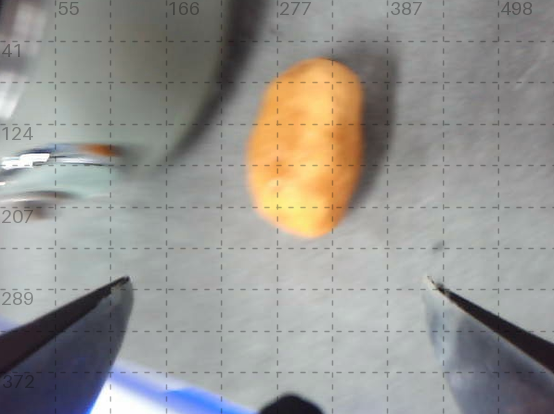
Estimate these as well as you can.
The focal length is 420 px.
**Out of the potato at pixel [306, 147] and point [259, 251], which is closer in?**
The potato at pixel [306, 147] is closer.

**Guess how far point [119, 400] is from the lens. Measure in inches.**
Roughly 3.4 in.

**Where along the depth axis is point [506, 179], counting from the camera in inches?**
The camera is 8.2 in from point [506, 179].

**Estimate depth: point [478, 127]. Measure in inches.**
Looks like 8.4 in.

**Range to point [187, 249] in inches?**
Close to 12.8 in.

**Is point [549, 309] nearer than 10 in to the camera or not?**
yes

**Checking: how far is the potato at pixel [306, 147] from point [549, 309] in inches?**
The distance is about 5.6 in.

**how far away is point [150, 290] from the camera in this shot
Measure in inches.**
I'd estimate 13.6 in.

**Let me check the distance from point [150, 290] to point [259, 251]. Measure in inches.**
It's about 4.5 in.

